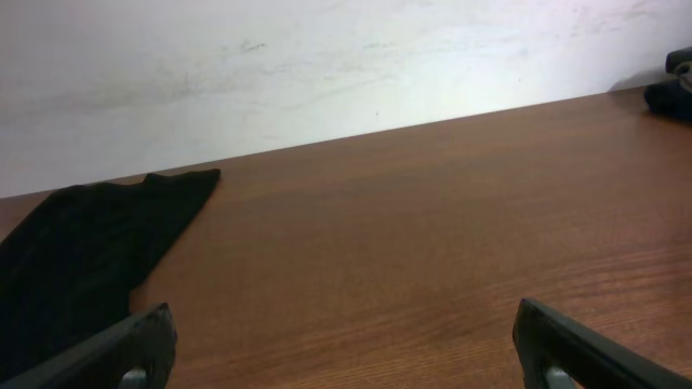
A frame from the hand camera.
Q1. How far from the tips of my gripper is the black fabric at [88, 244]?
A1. 443 mm

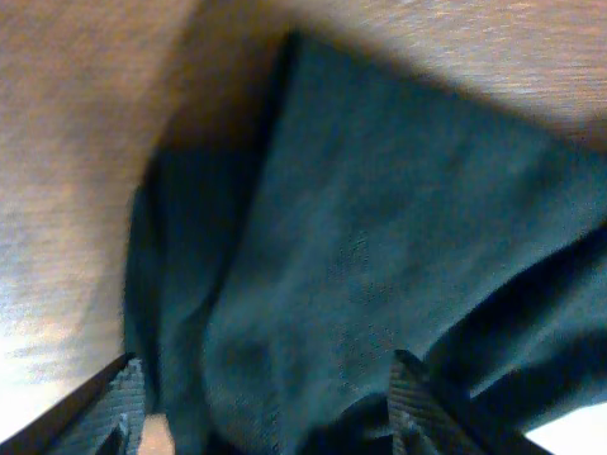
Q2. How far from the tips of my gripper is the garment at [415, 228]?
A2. 70 mm

